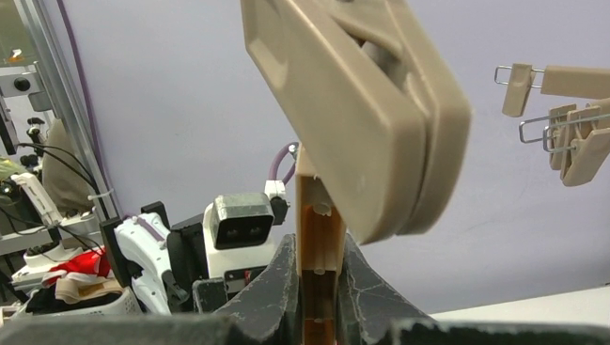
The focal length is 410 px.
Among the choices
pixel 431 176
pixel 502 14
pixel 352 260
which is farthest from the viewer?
pixel 502 14

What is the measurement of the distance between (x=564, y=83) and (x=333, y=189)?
0.421m

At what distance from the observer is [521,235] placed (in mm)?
807

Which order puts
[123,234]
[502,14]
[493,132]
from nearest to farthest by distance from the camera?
1. [123,234]
2. [502,14]
3. [493,132]

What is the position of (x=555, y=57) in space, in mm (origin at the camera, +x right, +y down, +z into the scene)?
(444, -203, 704)

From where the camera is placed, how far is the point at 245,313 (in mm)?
78

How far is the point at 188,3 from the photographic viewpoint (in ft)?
2.356

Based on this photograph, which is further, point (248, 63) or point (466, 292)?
point (466, 292)

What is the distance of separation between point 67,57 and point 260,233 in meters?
0.641

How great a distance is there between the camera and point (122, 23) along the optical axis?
73.6 centimetres

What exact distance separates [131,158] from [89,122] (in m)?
0.096

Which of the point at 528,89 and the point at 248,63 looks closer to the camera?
the point at 528,89

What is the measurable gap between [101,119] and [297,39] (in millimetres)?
801

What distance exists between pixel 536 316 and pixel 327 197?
2.628ft

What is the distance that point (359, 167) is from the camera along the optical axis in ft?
0.233

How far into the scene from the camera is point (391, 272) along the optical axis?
846mm

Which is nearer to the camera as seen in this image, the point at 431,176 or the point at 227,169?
the point at 431,176

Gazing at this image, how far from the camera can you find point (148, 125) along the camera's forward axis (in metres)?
0.784

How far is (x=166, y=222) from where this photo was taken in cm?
62.1

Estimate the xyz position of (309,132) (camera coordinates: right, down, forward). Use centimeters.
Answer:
(0.1, -0.9, 8.8)

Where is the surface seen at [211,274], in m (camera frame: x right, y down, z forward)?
(-0.071, 0.078, 0.311)

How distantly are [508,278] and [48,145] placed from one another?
96.5 centimetres

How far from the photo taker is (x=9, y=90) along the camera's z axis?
729 millimetres
